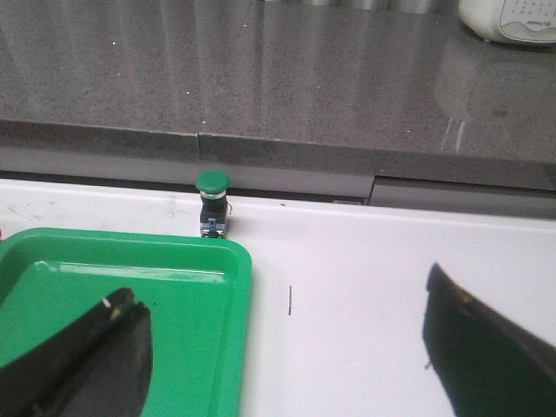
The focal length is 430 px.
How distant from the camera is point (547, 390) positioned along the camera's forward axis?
0.066 metres

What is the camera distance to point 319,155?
52.8 cm

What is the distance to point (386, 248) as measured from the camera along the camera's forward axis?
0.519 metres

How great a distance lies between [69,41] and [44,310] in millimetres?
488

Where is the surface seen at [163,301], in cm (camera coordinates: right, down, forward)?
(-11.3, 10.5, 43.5)

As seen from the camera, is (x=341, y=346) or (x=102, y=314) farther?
(x=341, y=346)

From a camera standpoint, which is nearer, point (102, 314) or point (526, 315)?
point (102, 314)

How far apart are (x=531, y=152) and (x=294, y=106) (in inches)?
11.92

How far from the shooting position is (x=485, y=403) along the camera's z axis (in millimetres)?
87

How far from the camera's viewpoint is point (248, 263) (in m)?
0.447

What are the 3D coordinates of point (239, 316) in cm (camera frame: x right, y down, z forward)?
(-3.3, 11.0, 39.8)

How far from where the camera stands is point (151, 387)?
366 mm

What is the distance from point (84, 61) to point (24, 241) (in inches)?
13.05

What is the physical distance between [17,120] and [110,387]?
0.520 meters

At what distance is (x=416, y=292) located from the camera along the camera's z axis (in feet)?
1.536

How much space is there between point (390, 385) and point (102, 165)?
428mm

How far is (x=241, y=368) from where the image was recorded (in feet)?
1.170

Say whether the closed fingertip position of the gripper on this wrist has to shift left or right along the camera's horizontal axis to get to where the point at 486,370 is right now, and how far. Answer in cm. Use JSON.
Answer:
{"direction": "right", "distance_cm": 3.9}

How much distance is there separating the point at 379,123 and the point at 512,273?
240 millimetres

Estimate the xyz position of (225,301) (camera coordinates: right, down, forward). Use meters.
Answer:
(-0.051, 0.106, 0.439)

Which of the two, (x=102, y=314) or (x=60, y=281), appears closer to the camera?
(x=102, y=314)

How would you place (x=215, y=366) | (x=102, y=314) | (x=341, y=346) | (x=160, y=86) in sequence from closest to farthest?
(x=102, y=314) < (x=215, y=366) < (x=341, y=346) < (x=160, y=86)

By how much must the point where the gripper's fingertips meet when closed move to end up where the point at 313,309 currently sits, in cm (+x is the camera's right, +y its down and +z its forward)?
(3.6, 8.3, 32.6)

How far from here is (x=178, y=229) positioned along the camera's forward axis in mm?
524

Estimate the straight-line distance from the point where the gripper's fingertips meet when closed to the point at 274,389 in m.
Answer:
0.291

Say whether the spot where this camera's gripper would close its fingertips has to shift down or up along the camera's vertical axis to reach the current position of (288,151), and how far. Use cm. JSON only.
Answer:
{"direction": "up", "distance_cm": 9.0}

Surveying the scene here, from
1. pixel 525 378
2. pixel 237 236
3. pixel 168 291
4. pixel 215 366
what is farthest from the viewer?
pixel 237 236
